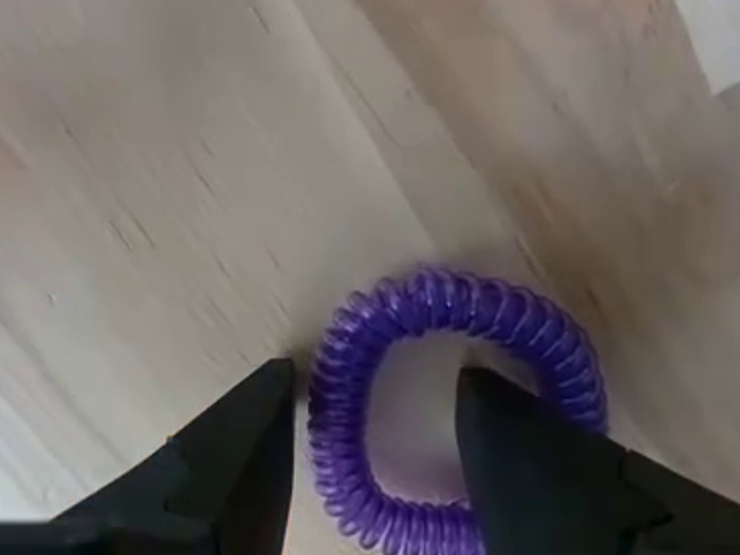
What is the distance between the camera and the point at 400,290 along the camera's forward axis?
0.325 ft

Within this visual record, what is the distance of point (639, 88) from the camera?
9.3 cm

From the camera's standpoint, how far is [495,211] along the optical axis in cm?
9.8

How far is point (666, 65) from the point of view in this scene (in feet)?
0.302

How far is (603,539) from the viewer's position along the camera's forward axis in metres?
0.065

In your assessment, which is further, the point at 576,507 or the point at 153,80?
the point at 153,80

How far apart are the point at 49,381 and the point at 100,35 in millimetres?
56

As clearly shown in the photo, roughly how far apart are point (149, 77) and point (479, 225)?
0.052 metres

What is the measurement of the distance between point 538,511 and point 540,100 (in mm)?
55

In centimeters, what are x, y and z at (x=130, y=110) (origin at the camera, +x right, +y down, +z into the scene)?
(-3.5, -2.4, 9.3)

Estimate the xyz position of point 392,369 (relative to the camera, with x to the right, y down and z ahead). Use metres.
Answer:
(0.003, 0.015, 0.105)

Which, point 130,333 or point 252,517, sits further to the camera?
point 130,333

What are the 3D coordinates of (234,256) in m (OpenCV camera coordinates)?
(-0.021, -0.003, 0.100)

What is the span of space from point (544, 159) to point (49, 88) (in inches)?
2.83

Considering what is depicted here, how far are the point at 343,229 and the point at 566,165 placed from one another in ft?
0.110

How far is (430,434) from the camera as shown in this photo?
10.9cm

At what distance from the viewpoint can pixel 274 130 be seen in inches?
3.69

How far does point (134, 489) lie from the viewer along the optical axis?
0.061 metres

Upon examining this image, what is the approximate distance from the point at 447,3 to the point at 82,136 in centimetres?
5.5

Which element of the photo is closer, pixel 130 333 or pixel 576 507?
pixel 576 507

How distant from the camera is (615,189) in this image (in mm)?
97
